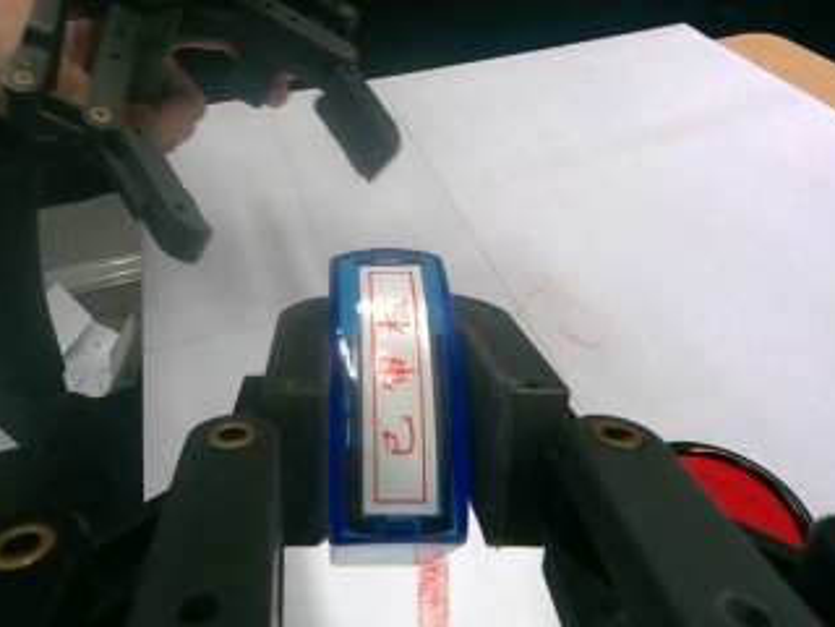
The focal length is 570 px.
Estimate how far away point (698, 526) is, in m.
0.055
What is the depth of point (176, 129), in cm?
25.1
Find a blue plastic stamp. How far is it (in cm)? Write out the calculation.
Pixel: (397, 463)
Edges: (397, 252), (397, 562)
Apparent size = 562 - 252 = 310 px
Physical size ≈ 4.7 cm
Depth = focal length * physical size / apparent size = 570 * 4.7 / 310 = 8.6 cm
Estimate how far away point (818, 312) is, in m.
0.288
